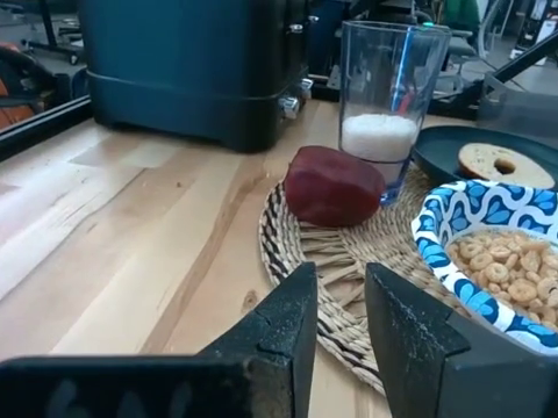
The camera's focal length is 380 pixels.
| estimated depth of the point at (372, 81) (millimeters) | 281 |
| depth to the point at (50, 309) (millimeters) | 227 |
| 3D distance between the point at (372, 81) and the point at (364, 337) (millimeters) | 185 |
